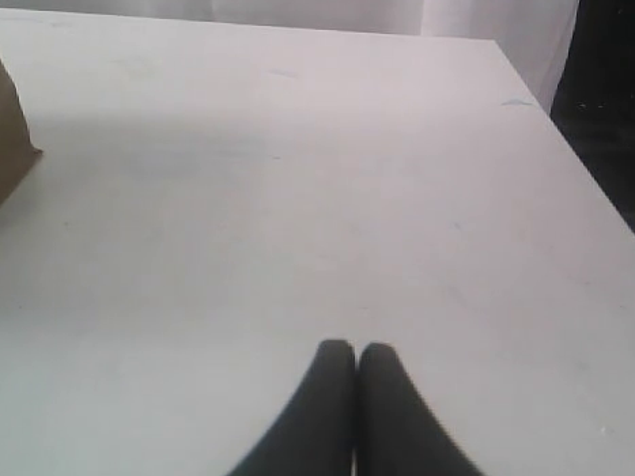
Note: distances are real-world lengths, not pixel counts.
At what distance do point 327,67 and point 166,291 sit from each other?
33.7 cm

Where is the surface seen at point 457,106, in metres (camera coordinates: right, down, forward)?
(0.123, -0.115, 0.579)

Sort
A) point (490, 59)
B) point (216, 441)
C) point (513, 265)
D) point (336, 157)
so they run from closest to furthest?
1. point (216, 441)
2. point (513, 265)
3. point (336, 157)
4. point (490, 59)

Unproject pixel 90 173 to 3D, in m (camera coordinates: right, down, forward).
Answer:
(-0.154, -0.044, 0.468)

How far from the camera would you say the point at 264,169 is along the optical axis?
48.0cm

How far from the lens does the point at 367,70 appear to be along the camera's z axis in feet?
2.088

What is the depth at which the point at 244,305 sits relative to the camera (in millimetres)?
367

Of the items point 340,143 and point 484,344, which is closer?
point 484,344

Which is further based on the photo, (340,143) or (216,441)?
(340,143)

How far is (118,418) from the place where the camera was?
1.009ft

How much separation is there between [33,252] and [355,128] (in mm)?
257

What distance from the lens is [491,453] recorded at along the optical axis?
296 mm

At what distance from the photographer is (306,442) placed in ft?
0.273

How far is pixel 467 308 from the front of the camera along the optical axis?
0.370 metres

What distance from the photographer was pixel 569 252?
415mm

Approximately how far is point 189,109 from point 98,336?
257 mm

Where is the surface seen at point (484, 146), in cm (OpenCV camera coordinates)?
(13.3, -7.3, 52.2)

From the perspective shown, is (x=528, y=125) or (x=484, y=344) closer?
(x=484, y=344)

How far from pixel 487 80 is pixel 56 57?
39.8cm

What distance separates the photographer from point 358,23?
81.8 cm

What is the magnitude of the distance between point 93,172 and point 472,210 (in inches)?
10.23

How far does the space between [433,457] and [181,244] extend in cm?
34.2

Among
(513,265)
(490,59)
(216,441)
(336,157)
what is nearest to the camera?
(216,441)
